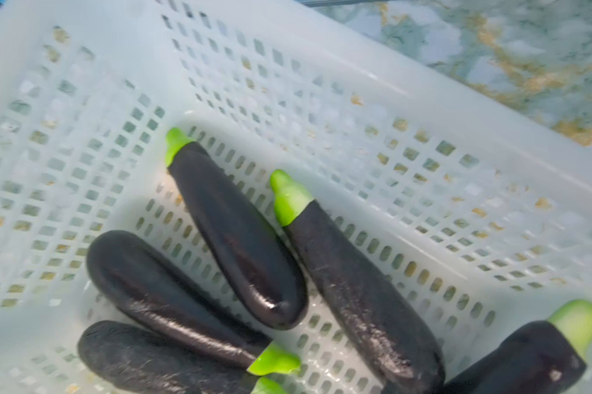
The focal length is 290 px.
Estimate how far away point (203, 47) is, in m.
0.167
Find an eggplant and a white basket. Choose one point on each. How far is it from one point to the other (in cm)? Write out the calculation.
Eggplant: at (256, 261), depth: about 17.9 cm
White basket: at (503, 224), depth: about 14.5 cm
Gap in the image plane: about 12.5 cm
Depth gap = 17.9 - 14.5 = 3.4 cm
Total distance = sqrt(gap in the image plane^2 + depth gap^2) = sqrt(12.5^2 + 3.4^2) = 13.0 cm
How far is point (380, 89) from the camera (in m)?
0.123
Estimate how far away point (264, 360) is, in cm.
18.7
